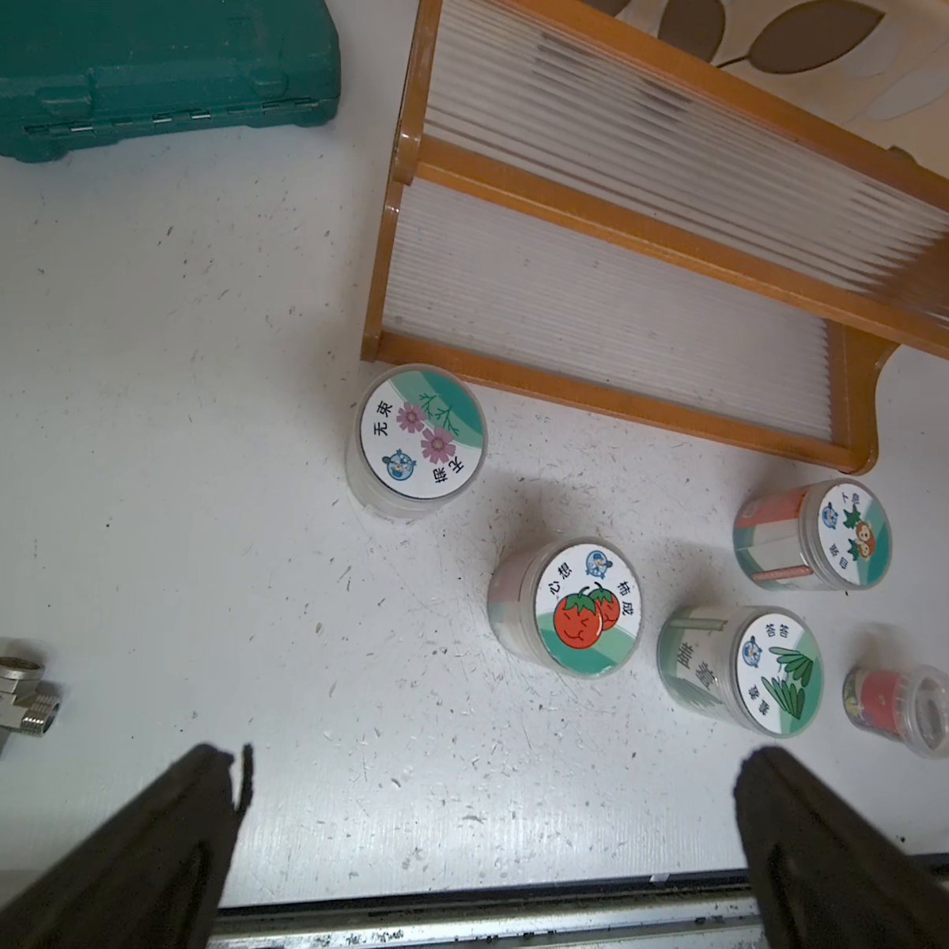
How far is the metal tee fitting at (20,709) in front of your fingers, counting only the direction they point? Reply in plain English.
About 14 centimeters along the axis.
The metal tee fitting at (20,709) is on the left or the right of the end effector? Reply in plain English.
Left.
